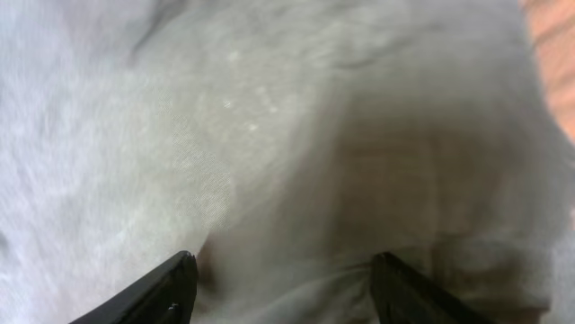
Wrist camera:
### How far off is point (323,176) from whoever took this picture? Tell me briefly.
It's 9.0cm away.

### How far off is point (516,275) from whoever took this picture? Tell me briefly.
It's 7.9cm away.

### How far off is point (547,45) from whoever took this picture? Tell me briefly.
It's 7.2cm away.

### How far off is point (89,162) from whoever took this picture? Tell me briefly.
It's 11.6cm away.

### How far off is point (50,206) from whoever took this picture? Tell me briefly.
It's 12.3cm away.

